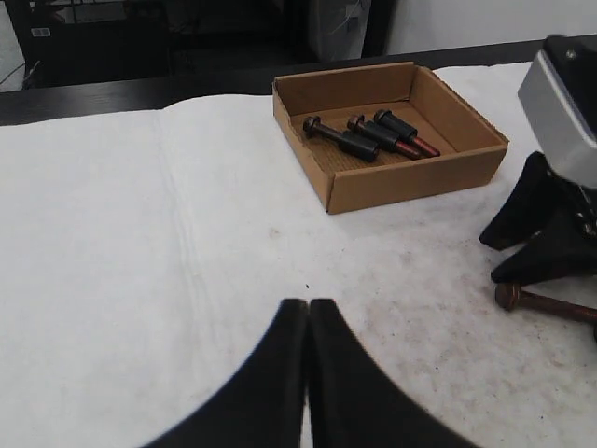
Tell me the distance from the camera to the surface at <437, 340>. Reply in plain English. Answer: Around 281 mm.
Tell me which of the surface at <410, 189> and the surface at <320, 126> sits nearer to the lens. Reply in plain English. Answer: The surface at <410, 189> is closest.
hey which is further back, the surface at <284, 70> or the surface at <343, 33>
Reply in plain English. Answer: the surface at <343, 33>
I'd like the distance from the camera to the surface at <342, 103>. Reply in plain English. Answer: 467 mm from the camera.
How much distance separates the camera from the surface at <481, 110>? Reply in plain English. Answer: The depth is 487 mm.
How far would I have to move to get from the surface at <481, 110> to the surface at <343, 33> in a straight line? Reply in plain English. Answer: About 1257 mm.
